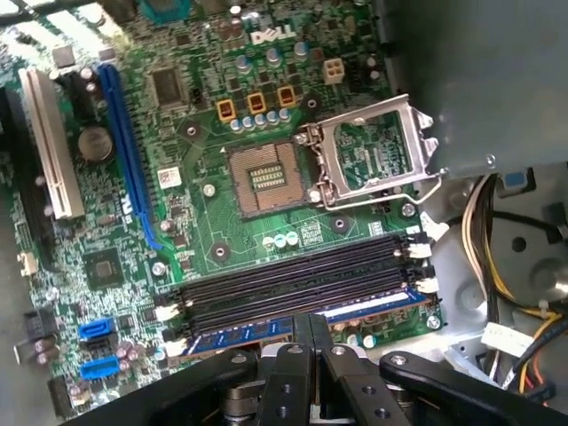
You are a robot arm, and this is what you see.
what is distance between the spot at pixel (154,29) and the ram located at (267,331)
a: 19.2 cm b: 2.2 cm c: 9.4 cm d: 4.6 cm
a
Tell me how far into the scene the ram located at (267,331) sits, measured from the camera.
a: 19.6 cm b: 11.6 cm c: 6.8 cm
a
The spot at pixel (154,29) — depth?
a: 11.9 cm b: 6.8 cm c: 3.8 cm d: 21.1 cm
d
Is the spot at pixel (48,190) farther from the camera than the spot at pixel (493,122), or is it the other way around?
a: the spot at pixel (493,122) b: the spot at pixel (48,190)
b
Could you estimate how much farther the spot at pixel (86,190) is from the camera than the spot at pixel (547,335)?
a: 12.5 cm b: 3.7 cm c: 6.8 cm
b
